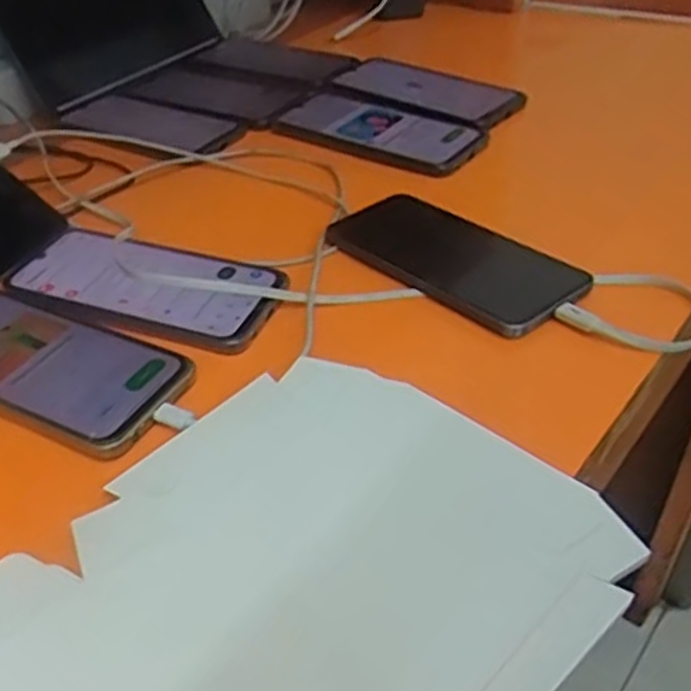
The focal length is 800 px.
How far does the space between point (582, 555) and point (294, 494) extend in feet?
0.40

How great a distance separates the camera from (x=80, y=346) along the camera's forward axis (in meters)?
0.44

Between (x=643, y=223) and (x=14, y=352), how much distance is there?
33.09 inches

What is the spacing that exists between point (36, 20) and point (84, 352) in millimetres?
468

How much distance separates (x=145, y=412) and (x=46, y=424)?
0.05 m

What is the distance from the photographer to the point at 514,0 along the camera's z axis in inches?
35.73

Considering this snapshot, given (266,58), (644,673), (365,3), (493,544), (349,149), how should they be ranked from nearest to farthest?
(493,544) → (349,149) → (266,58) → (365,3) → (644,673)

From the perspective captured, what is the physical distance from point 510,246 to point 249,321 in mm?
174

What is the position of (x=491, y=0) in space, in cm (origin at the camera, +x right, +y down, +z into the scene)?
(15.6, -37.9, 92.0)

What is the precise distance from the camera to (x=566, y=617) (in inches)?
12.46

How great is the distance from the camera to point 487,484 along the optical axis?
1.181 ft

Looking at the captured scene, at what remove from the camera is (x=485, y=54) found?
966 millimetres

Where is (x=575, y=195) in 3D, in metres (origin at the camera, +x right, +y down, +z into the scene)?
(0.287, -0.190, 1.067)

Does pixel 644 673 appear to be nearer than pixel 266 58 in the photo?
No

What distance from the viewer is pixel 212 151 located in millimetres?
651

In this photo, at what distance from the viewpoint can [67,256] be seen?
19.87 inches

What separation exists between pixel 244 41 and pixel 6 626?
0.70 m

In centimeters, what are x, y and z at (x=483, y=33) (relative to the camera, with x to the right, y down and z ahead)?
(14.9, -34.8, 93.2)

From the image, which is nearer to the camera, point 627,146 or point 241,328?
point 241,328

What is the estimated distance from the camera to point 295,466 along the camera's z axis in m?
0.37

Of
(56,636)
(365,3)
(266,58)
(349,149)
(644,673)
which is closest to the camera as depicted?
(56,636)

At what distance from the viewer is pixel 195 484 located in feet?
1.18
